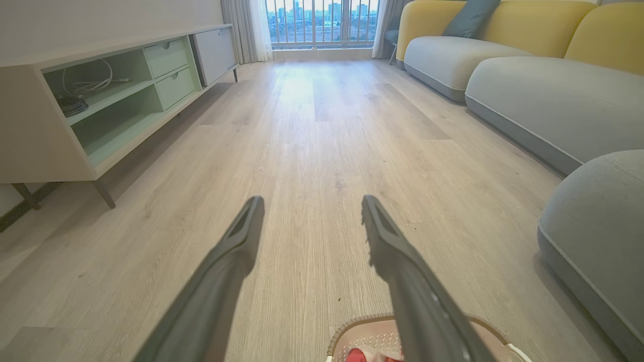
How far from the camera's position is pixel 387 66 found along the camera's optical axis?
3.026m

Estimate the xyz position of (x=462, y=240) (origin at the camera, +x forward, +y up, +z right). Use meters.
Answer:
(0.750, -0.204, 0.439)

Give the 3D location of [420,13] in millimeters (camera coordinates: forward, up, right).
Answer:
(2552, 1701, 1071)

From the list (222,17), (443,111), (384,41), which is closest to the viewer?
(443,111)

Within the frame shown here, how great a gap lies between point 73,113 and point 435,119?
5.692 feet

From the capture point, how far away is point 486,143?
127.4cm

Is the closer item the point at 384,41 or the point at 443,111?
the point at 443,111

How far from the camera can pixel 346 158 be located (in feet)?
3.865

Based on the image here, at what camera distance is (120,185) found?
1029mm

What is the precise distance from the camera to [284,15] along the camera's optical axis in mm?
3382

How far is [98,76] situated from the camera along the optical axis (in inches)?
38.92

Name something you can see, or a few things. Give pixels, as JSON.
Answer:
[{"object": "low cabinet", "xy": [29, 136]}]

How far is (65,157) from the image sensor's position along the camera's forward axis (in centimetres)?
70.2

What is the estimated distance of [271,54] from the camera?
347.2 centimetres

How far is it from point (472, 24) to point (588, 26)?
0.996 meters

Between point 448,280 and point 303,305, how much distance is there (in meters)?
0.381

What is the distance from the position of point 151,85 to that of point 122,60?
142mm

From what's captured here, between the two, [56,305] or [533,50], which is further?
[533,50]
